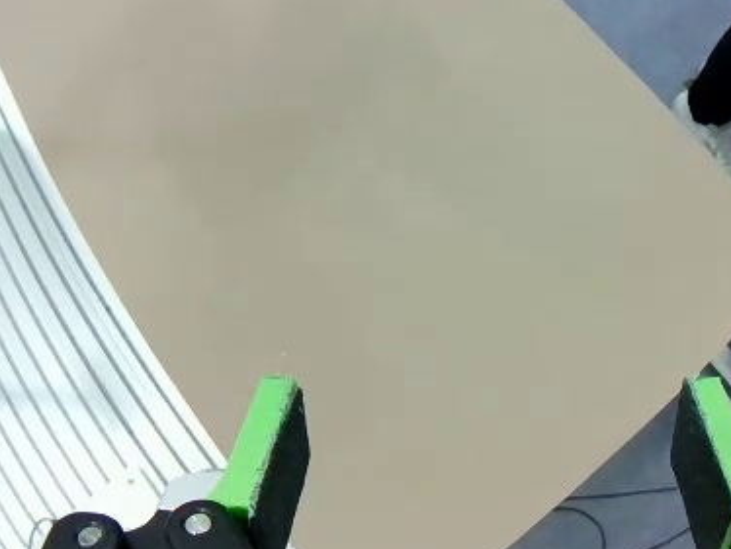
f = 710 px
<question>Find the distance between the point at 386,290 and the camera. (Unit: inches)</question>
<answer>27.1</answer>
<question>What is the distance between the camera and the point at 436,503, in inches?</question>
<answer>24.9</answer>
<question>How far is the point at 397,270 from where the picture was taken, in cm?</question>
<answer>69.4</answer>
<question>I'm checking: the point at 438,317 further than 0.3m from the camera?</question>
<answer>yes</answer>
